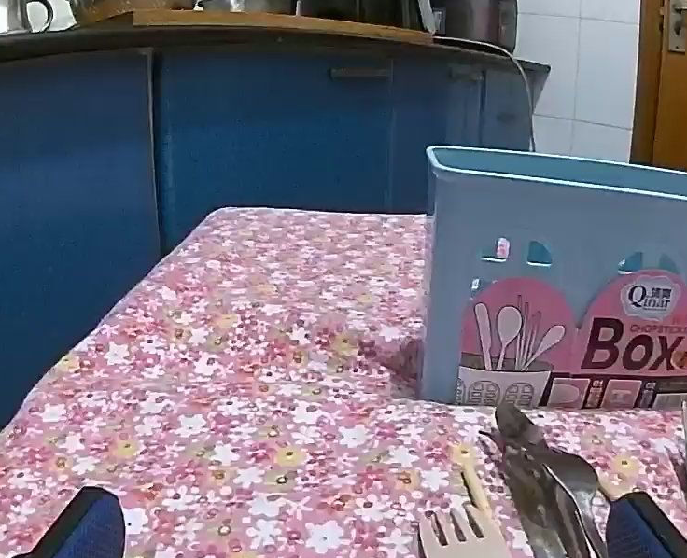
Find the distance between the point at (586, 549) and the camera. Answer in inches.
~5.8 inches

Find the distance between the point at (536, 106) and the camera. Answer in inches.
~60.4 inches

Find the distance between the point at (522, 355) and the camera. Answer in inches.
~8.6 inches

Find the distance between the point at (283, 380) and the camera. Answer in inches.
~10.8 inches

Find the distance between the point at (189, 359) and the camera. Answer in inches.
~11.5 inches

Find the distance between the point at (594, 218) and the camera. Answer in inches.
~7.7 inches

